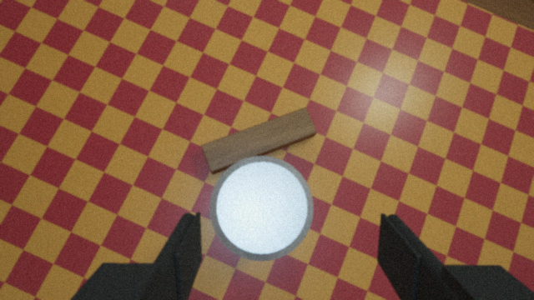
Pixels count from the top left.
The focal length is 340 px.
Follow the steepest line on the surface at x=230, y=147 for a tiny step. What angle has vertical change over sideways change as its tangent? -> 0°.
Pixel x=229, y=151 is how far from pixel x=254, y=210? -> 13.0 cm.
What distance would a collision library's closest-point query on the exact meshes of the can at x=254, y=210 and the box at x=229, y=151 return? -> 1.8 cm.
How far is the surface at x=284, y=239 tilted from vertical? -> 90°.
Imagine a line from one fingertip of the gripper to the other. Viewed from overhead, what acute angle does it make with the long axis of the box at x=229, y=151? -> 22°.
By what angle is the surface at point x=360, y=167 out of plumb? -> 90°.
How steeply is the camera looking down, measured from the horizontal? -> 78°.
